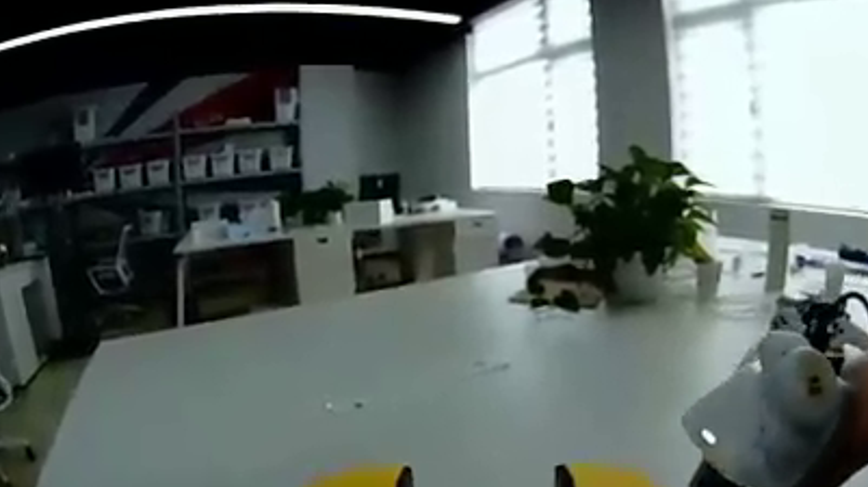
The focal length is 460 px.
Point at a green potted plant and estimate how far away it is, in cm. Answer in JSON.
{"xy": [641, 217], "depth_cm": 99.1}
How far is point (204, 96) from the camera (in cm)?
470.5
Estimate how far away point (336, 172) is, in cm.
558.4
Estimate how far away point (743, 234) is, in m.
2.34
